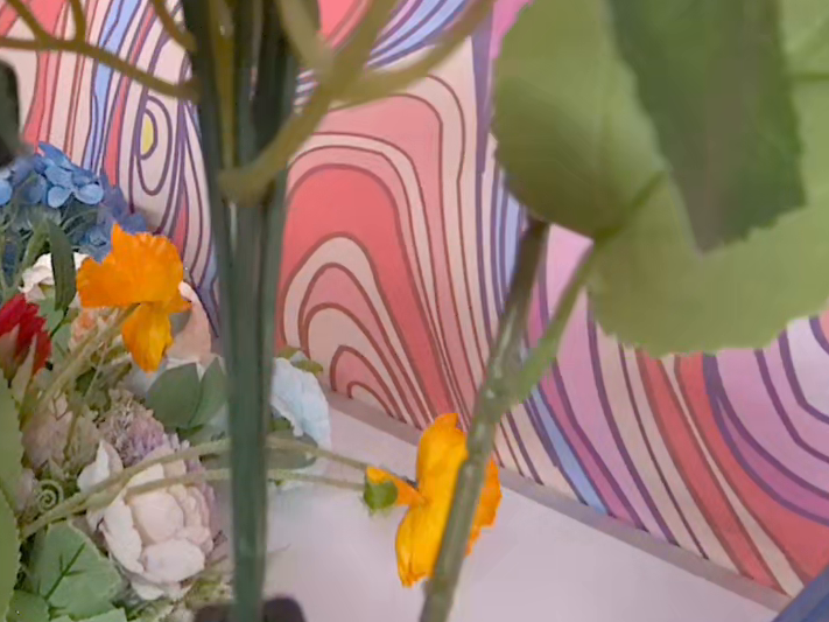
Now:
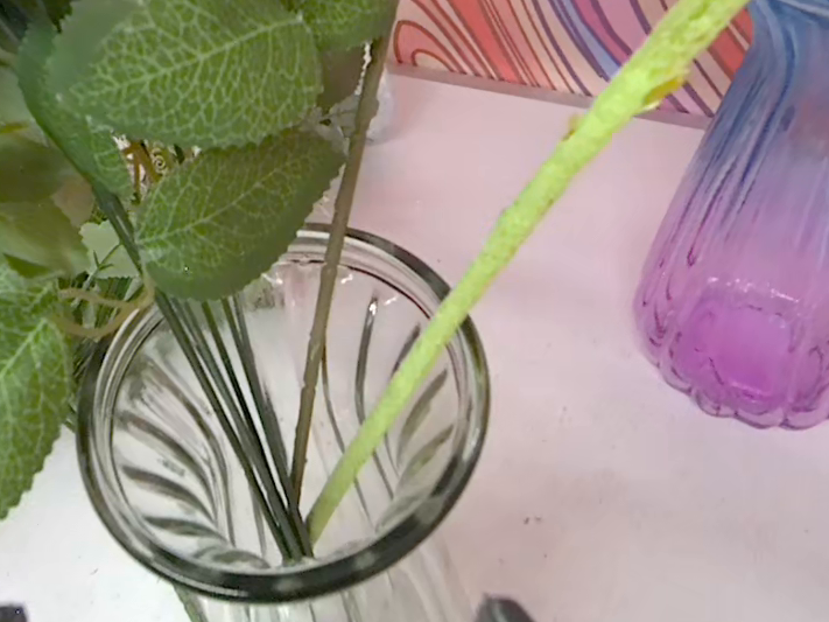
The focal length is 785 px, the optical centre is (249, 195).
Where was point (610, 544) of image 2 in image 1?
out of view
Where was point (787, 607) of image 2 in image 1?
out of view
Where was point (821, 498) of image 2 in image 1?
out of view
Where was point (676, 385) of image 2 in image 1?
out of view
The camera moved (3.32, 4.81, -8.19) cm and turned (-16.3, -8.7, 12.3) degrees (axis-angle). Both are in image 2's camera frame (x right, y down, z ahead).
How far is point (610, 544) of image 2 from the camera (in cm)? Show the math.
Same point in image 1: out of view, so can't triangulate
Depth: about 35.1 cm
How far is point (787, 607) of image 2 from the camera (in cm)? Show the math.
Same point in image 1: out of view, so can't triangulate
Depth: about 32.1 cm
